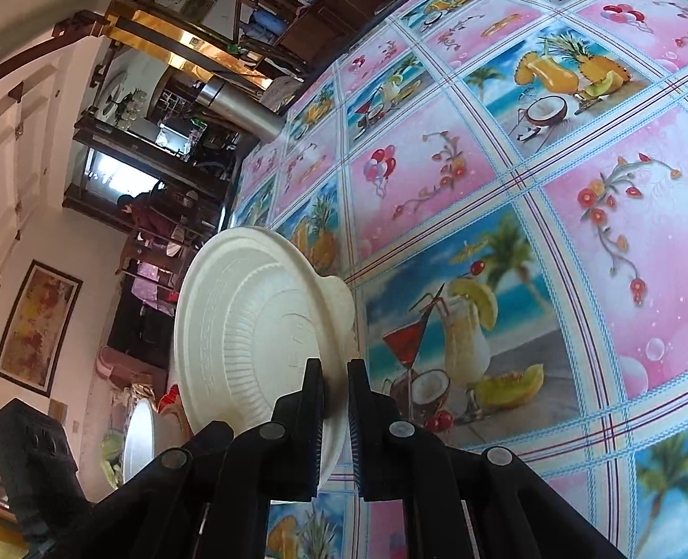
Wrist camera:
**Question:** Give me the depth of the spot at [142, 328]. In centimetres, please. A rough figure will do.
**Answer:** 355 centimetres

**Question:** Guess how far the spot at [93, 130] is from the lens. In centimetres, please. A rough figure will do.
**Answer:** 289 centimetres

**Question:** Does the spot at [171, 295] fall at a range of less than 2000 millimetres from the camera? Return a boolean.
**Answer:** false

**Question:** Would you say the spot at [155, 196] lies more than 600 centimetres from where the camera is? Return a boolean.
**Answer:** false

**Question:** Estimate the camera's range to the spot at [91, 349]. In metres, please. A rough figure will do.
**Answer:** 3.40 metres

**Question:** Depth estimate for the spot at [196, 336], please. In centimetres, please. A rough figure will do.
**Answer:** 20 centimetres

